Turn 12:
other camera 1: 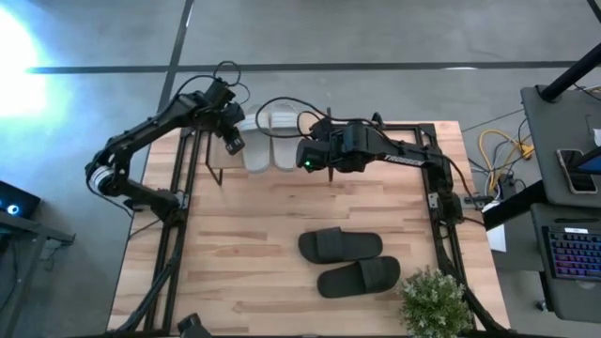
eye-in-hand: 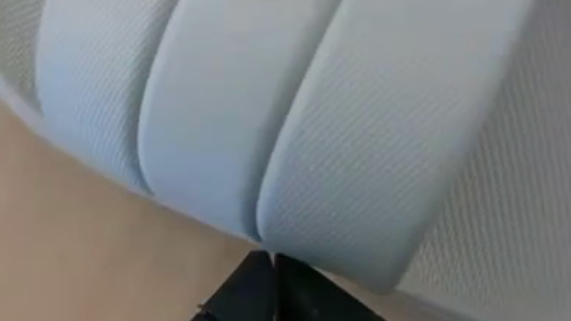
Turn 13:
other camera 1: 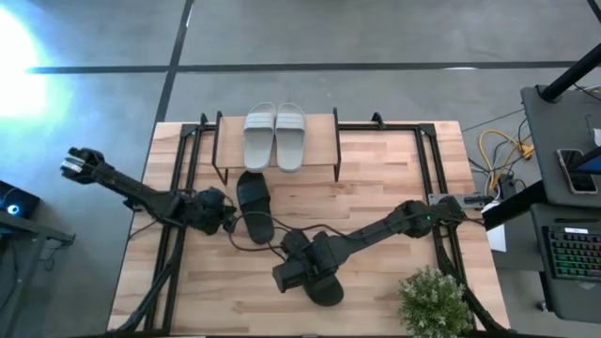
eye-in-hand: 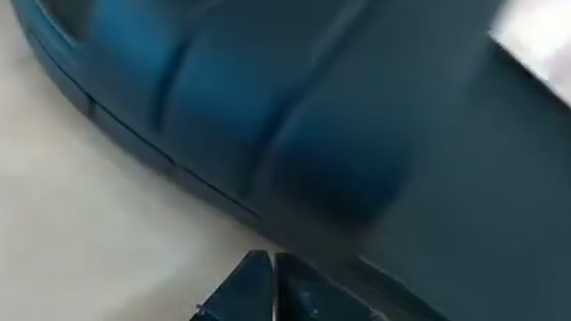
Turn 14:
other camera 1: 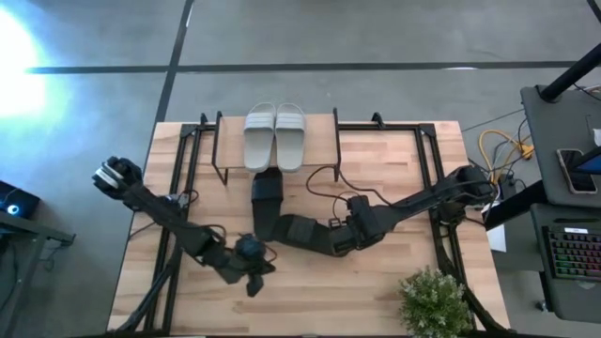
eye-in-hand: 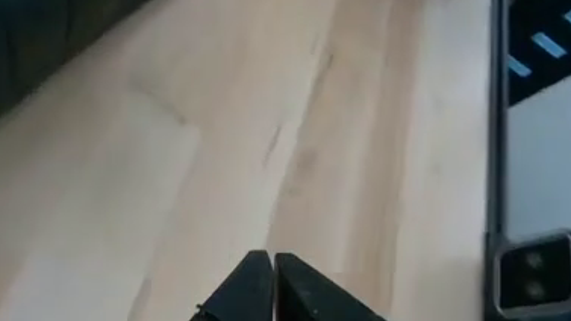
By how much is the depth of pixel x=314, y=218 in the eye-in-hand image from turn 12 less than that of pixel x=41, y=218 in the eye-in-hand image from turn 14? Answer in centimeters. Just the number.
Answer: 7.4
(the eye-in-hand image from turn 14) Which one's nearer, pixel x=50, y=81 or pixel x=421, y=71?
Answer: pixel x=50, y=81
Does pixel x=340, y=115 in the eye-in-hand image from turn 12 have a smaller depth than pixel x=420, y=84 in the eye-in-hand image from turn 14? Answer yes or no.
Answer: yes
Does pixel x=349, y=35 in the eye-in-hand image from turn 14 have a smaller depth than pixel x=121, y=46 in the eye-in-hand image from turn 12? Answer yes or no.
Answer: no
